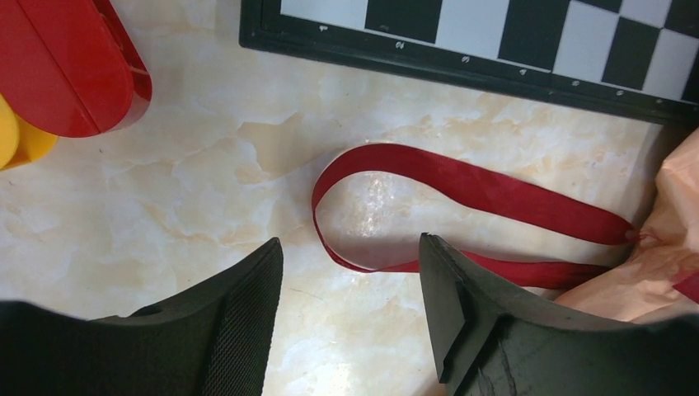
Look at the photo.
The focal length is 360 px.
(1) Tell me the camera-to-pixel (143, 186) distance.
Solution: 6.4 inches
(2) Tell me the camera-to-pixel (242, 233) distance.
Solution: 7.1 inches
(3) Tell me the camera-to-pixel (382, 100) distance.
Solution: 7.3 inches
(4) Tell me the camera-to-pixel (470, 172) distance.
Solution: 8.4 inches
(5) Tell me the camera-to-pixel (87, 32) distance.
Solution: 4.6 inches
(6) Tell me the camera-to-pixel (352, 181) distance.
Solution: 7.6 inches
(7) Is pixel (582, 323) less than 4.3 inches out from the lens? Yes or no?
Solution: yes
